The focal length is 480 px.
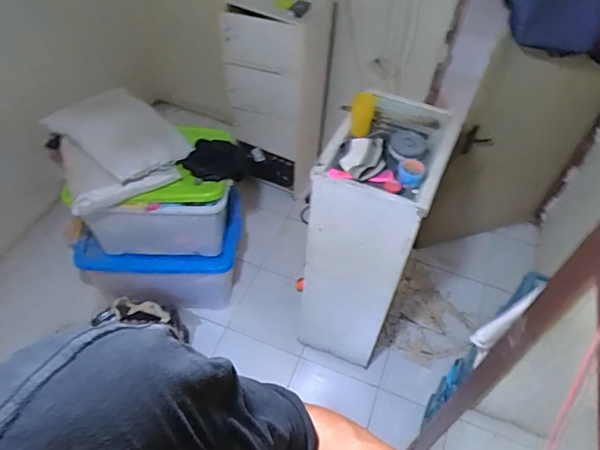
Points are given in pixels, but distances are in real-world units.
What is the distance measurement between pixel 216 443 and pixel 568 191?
8.493 feet

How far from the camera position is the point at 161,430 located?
228mm

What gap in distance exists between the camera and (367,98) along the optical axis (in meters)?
1.458

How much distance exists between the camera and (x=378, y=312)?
1.830 metres

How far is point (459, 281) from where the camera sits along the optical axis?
240.3 centimetres

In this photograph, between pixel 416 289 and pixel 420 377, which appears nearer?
pixel 420 377

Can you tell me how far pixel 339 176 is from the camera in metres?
1.405

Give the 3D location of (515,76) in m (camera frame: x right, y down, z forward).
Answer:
(0.803, -0.552, 1.770)

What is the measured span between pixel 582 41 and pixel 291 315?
5.371ft

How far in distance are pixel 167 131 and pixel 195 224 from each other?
35.4 centimetres

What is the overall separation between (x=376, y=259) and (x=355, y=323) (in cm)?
47.0

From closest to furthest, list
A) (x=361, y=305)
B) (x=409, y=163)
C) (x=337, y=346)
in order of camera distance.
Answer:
1. (x=409, y=163)
2. (x=361, y=305)
3. (x=337, y=346)

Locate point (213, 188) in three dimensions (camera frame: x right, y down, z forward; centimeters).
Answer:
(-31.7, -13.4, 174.4)

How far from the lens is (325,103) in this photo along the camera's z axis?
2.405 metres

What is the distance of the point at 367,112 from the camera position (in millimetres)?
1516

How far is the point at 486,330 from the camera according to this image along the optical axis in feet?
3.805

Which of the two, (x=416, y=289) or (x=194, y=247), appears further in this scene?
(x=416, y=289)

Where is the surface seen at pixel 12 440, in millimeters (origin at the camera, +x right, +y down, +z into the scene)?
(-114, 86, 190)

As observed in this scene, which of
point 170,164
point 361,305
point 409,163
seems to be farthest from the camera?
point 361,305

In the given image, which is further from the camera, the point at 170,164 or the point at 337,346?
the point at 337,346

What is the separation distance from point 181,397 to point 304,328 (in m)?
1.953

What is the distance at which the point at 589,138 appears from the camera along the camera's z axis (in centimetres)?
224.8

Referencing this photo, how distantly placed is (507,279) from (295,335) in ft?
3.530
